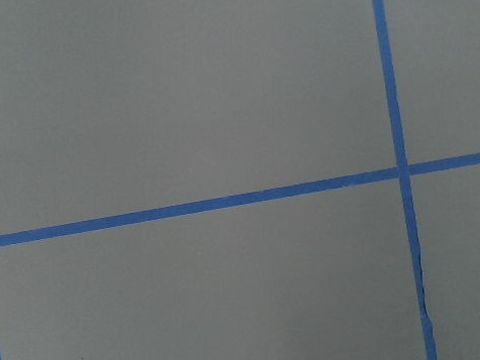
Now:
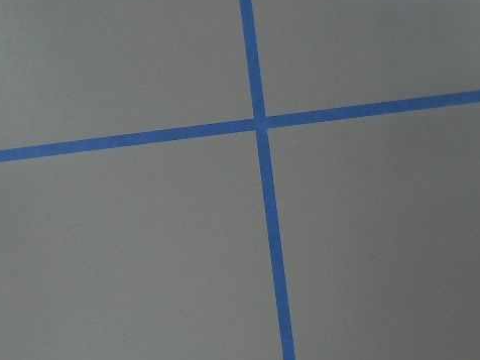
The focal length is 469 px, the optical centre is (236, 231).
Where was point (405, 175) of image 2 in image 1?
[107, 286]
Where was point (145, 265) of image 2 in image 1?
out of view
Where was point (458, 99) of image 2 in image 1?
[150, 215]
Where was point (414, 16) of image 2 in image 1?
[106, 141]
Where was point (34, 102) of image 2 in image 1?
out of view
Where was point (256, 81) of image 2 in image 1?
out of view
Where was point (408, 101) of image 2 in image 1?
[106, 219]
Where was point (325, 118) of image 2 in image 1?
[31, 238]
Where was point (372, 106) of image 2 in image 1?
[73, 225]
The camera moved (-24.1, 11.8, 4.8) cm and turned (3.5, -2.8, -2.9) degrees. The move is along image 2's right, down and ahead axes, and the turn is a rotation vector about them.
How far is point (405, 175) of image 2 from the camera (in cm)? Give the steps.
Same point in image 1: (107, 286)
Lens distortion: small
Without the rotation = (107, 286) rotated by (-3.5, 2.8, 2.9) degrees = (127, 308)
Disparity in x = 127 - 405 = -278 px
Pixels from centre = 127 - 236 = -109 px
Depth = (focal length × move right - pixels from centre × move ahead) / disparity = (469 × (-24.1) - (-109) × 4.8) / (-278) = (-11302.9 - (-523.2)) / (-278) = -10779.7 / (-278) = 38.8 cm
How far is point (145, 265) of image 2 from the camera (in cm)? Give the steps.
Same point in image 1: out of view, so can't triangulate
Depth ≈ 39.3 cm
